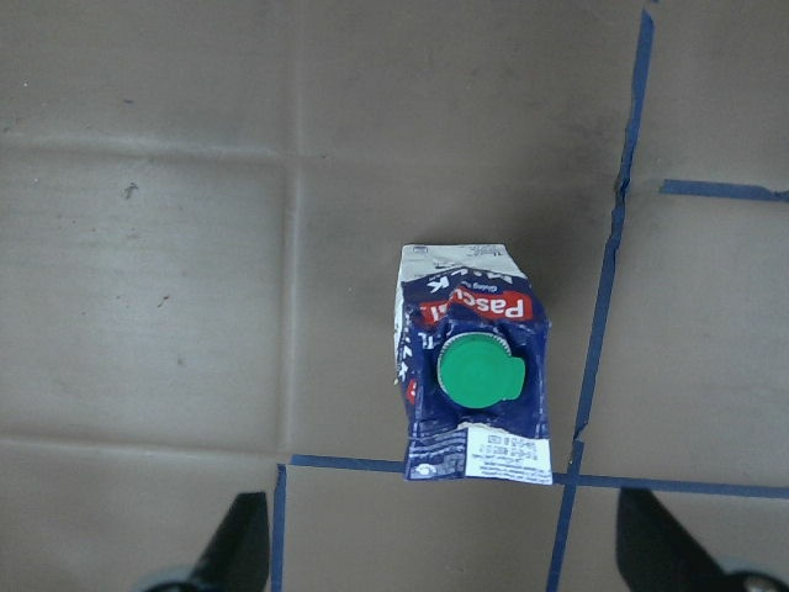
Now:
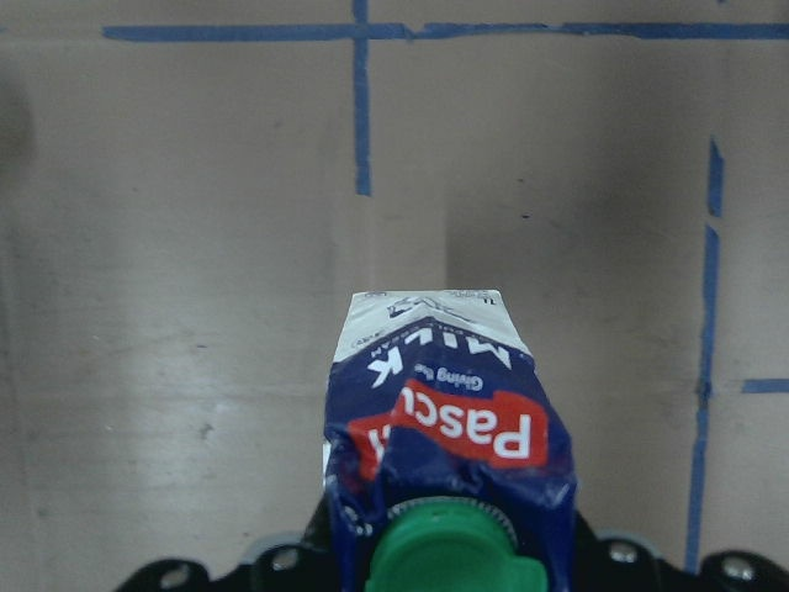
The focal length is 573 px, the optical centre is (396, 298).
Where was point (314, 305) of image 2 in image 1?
[240, 64]
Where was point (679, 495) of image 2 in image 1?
[589, 292]
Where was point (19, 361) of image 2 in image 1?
out of view
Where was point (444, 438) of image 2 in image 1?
moved
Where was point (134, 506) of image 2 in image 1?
[61, 262]
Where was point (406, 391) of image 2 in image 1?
moved
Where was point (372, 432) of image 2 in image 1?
moved
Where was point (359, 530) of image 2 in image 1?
moved
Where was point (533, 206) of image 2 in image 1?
out of view
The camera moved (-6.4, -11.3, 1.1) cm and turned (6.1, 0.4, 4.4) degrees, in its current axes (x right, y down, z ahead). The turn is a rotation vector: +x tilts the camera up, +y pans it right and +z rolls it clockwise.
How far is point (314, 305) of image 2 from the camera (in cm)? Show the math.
In image 1: (240, 64)
Lens distortion: small
With the camera's turn undone = (240, 64) rotated by (-6.1, -0.4, -4.4) degrees = (227, 144)
Parallax in y = 144 - 305 = -161 px
Pixels from centre = 144 - 298 = -154 px
Depth = (focal length · move down - pixels from centre · move ahead) / parallax = (573 · (-11.3) - (-154) · 1.1) / (-161) = (-6474.9 - (-169.4)) / (-161) = -6305.5 / (-161) = 39.2 cm
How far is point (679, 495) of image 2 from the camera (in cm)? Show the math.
In image 1: (589, 292)
Lens distortion: small
With the camera's turn undone = (589, 292) rotated by (-6.1, -0.4, -4.4) degrees = (586, 338)
Parallax in y = 338 - 495 = -157 px
Pixels from centre = 338 - 298 = 40 px
Depth = (focal length · move down - pixels from centre · move ahead) / parallax = (573 · (-11.3) - 40 · 1.1) / (-157) = (-6474.9 - 44) / (-157) = -6518.9 / (-157) = 41.5 cm
